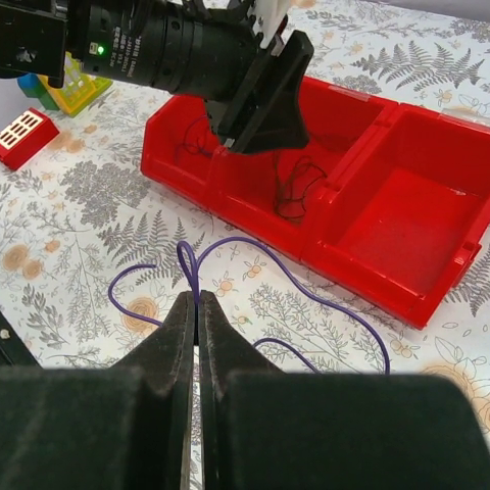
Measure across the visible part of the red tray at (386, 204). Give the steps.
True size ≈ 18.0 cm
Edges: (280, 250), (366, 96)
Apparent size = sqrt((366 - 280)^2 + (250 - 96)^2) = 176 px
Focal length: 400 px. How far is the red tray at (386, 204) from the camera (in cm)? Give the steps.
Depth = focal length * true size / apparent size = 400 * 18.0 / 176 = 40.9 cm
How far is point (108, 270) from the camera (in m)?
0.480
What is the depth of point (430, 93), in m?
0.491
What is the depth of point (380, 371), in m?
0.343
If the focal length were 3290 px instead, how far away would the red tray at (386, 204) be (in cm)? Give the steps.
Depth = focal length * true size / apparent size = 3290 * 18.0 / 176 = 336.5 cm
